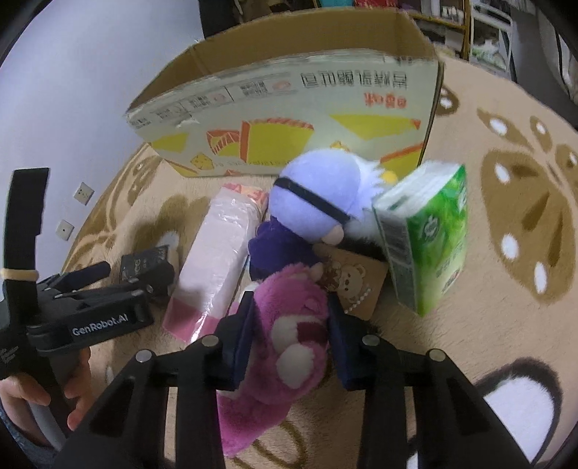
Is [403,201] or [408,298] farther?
[408,298]

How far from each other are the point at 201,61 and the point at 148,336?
320 mm

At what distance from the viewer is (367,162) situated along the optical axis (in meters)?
0.133

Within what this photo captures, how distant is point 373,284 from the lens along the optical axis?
13.1cm

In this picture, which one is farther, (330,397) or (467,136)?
(467,136)

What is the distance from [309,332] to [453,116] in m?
0.268

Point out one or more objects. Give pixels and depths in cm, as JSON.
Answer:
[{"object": "pink plush bear", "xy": [287, 345], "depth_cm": 9.1}, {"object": "green tissue pack", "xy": [427, 239], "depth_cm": 8.4}, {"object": "pink tissue pack", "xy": [214, 268], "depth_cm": 16.2}, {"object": "open cardboard box", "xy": [291, 106], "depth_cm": 12.5}, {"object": "purple-haired doll", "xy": [313, 202], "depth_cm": 12.3}]

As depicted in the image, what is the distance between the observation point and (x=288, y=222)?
0.135 meters

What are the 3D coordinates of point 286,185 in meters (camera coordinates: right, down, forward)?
(-0.002, -0.029, 0.133)

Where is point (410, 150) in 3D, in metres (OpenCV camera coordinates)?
(0.082, -0.058, 0.131)

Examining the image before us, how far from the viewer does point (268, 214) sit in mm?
185

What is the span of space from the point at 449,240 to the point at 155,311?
0.742ft

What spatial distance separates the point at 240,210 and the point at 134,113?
5.30 inches

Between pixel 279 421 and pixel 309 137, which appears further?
pixel 309 137

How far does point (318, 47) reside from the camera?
0.184 meters

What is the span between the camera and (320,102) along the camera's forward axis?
0.117 m

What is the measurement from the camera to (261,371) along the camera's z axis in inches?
3.48

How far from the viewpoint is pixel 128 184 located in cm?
30.3
